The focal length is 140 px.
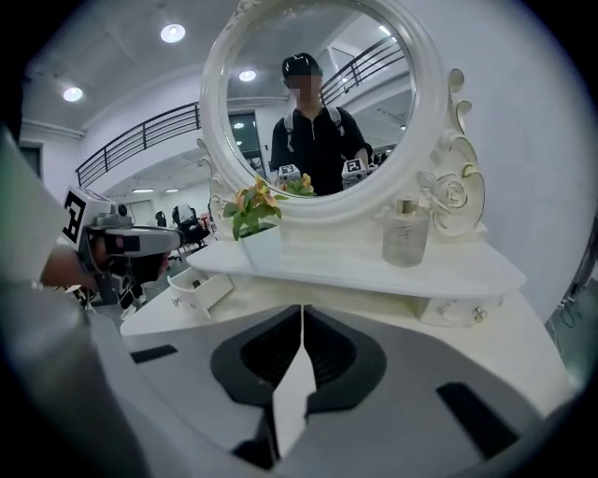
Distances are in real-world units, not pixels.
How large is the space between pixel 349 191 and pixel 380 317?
224 mm

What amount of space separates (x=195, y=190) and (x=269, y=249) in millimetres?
4833

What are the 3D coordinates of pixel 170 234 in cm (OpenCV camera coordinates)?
(-16.8, -0.3, 14.1)

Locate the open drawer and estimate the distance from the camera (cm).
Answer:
[200,289], 24.7 cm

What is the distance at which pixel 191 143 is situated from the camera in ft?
7.826

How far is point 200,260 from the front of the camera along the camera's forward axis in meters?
0.324

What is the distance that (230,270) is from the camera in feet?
0.868

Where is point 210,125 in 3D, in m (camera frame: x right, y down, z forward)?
(-0.234, -0.284, 0.266)

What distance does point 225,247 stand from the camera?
0.377m

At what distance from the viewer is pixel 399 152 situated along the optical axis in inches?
7.41

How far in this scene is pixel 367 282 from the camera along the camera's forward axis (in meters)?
0.175

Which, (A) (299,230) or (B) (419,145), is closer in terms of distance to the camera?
(B) (419,145)

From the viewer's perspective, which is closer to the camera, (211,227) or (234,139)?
(234,139)

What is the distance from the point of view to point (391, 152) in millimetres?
202

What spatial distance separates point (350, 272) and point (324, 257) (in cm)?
6.2

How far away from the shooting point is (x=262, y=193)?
0.216 m

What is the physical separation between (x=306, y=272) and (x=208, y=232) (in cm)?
325.6

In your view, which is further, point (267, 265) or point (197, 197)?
point (197, 197)

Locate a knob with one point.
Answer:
(480,315)
